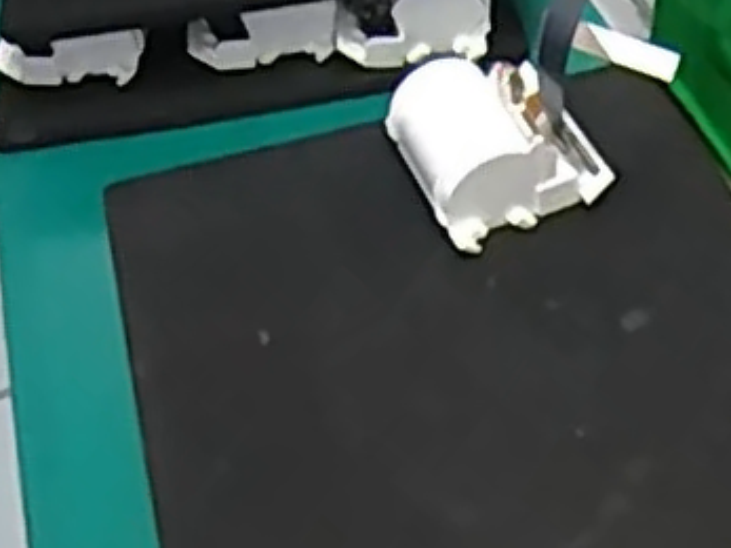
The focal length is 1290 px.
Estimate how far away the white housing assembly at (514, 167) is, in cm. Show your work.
Opposite edges: (441, 57), (536, 225)
True size ≈ 8.0 cm
Size in pixels = sqrt((536 - 441)^2 + (225 - 57)^2) = 193 px
Depth = focal length * true size / size in pixels = 1290 * 8.0 / 193 = 53.5 cm
